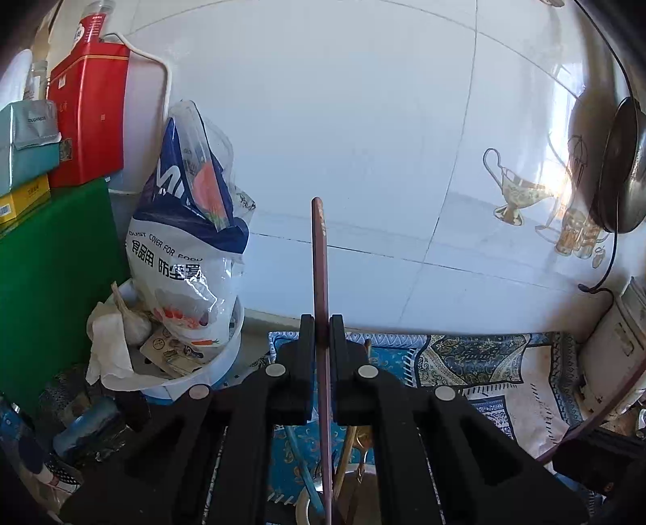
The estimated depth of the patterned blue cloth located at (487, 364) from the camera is 34.6 cm.
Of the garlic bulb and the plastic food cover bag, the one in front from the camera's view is the plastic food cover bag.
